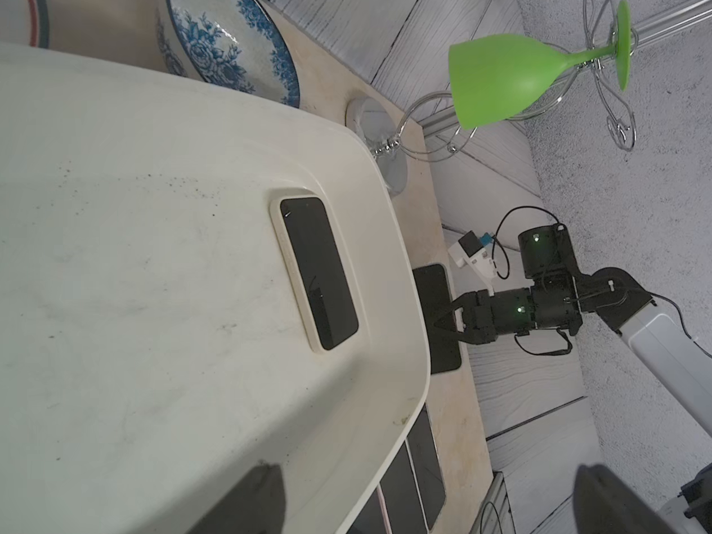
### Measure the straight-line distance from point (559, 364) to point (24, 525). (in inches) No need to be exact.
Around 30 inches

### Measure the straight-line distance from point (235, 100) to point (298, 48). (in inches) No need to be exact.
Around 10 inches

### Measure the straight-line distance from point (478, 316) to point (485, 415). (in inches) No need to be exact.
Around 17 inches

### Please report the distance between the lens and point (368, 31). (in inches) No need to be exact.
Around 21 inches

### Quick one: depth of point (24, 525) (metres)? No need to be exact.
Around 0.20 metres

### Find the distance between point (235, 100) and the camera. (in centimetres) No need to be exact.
Around 26 centimetres

